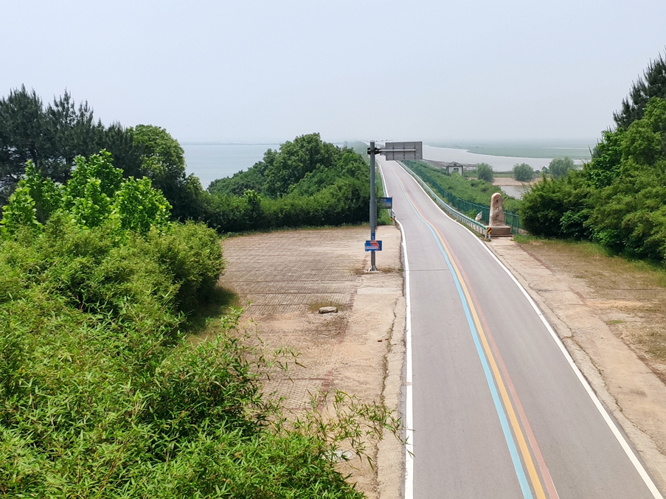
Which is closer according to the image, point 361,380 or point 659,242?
point 361,380

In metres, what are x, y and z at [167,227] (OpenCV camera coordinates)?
(-6.20, -0.82, 26.40)

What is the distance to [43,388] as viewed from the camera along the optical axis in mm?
6804

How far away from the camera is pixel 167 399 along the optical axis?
22.4 feet

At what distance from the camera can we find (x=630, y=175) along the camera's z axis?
3702cm

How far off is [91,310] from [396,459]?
7048mm

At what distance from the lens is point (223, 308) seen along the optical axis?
2427 centimetres

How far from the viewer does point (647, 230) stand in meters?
31.4

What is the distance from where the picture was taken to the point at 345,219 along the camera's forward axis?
56.1m

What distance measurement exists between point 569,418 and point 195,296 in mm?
13526

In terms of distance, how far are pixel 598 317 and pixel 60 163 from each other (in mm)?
44996

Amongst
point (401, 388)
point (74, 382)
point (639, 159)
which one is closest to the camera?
point (74, 382)

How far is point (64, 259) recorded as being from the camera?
605 inches

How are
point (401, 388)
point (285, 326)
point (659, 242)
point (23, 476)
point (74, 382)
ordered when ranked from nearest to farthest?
point (23, 476)
point (74, 382)
point (401, 388)
point (285, 326)
point (659, 242)

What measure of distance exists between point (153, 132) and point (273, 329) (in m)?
46.2

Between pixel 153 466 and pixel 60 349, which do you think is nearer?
pixel 153 466

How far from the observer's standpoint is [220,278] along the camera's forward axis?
3026 centimetres

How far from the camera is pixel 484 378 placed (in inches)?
656

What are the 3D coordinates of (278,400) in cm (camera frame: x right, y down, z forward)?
(-59, 165, 755)

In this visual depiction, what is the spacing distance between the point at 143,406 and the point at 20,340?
2169 millimetres

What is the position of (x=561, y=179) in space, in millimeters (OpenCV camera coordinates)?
(15015, -4584, 45109)

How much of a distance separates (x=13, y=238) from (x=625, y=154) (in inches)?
1324

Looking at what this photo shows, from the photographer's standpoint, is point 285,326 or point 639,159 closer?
point 285,326
